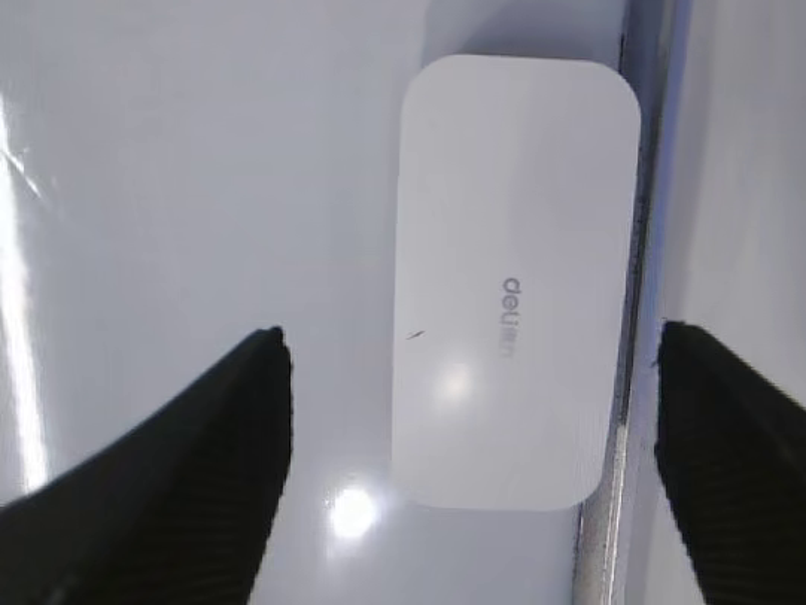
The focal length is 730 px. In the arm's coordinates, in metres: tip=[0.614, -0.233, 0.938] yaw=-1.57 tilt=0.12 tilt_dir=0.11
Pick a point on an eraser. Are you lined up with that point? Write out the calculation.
Eraser: pixel (514, 280)
Going straight down, the gripper lands at: (471, 235)
Gap right in the image ≈ 0.011 m
Gap up in the image ≈ -0.012 m
Image right, in the arm's axes = (cos(yaw), sin(yaw)) = (cos(-1.57), sin(-1.57)) = (0.001, -1.000)
Image up, in the arm's axes = (-sin(yaw), cos(yaw)) = (1.000, 0.001)
Move = gap right × image right + gap up × image up = 0.011 × (0.001, -1.000) + (-0.012) × (1.000, 0.001) = (-0.012, -0.011) m
Goal = tip + move = (0.614, -0.233) + (-0.012, -0.011) = (0.602, -0.244) m
Length of the move = √((-0.012)² + (-0.011)²) = 0.016 m
Lined up (within 0.02 m)? 0.016 < 0.02, so yes
